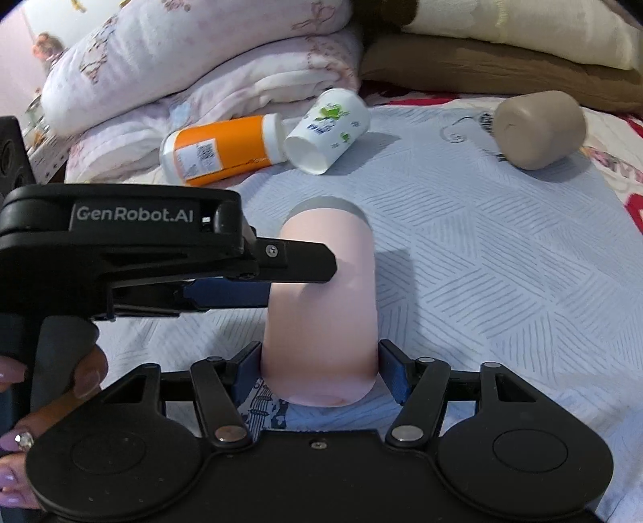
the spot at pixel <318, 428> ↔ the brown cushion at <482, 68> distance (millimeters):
543
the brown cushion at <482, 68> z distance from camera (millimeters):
347
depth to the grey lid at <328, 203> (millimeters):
157
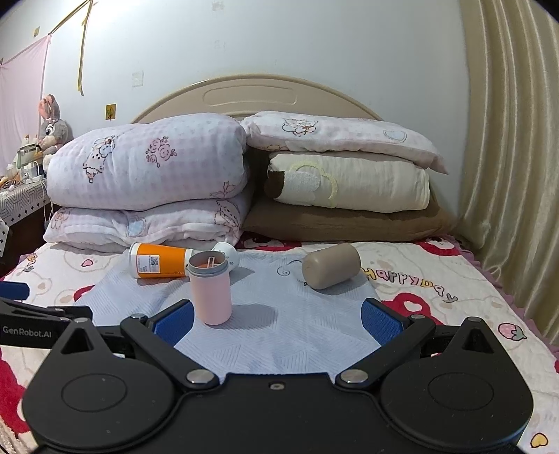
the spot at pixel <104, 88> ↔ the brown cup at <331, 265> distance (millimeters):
1506
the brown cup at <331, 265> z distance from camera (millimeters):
497
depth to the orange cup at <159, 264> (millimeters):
507
